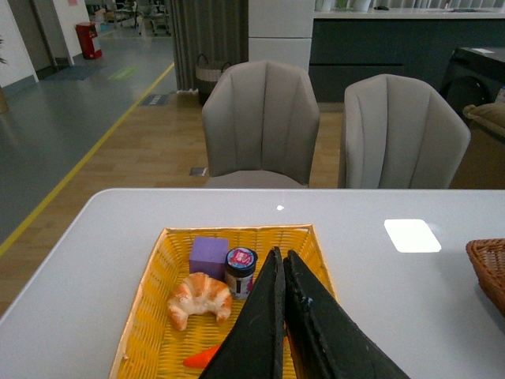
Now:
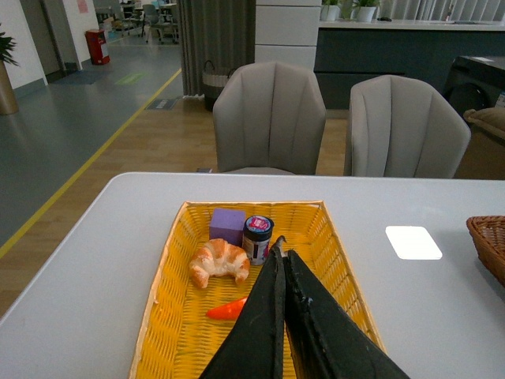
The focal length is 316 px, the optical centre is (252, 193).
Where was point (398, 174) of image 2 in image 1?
[395, 178]
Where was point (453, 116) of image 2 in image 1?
[452, 118]
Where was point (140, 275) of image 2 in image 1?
[116, 312]
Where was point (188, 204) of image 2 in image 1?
[168, 231]
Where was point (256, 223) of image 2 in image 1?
[238, 257]
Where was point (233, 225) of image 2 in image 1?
[215, 257]
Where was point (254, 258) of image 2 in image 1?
[237, 293]
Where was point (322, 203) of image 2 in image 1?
[311, 227]
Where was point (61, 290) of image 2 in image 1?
[30, 332]
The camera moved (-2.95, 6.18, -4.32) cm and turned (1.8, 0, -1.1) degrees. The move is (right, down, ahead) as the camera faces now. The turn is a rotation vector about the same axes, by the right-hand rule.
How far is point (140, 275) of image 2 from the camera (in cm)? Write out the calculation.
In image 1: (116, 312)
Lens distortion: small
With the camera's turn undone = (116, 312) rotated by (-1.8, 0, 1.1) degrees = (112, 321)
Shift in y = 321 - 275 = 46 px
Pixels from centre = 321 - 193 = 128 px
Depth = (focal length * move down - pixels from centre * move ahead) / shift = (316 * 6.18 - 128 * (-4.32)) / 46 = (1952.88 - (-552.96)) / 46 = 2505.84 / 46 = 54.5 cm
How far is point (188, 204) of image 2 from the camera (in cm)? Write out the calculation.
In image 1: (168, 231)
Lens distortion: small
With the camera's turn undone = (168, 231) rotated by (-1.8, 0, 1.1) degrees = (167, 239)
Shift in y = 239 - 204 = 35 px
Pixels from centre = 239 - 193 = 46 px
Depth = (focal length * move down - pixels from centre * move ahead) / shift = (316 * 6.18 - 46 * (-4.32)) / 35 = (1952.88 - (-198.72)) / 35 = 2151.6 / 35 = 61.5 cm
